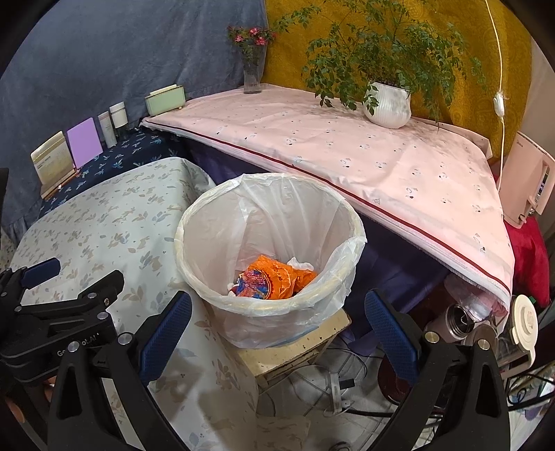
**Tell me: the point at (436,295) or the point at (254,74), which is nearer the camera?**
the point at (436,295)

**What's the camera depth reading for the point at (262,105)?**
70.0 cm

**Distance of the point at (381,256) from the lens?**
52.5 cm

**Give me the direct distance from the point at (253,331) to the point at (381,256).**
42.0 cm

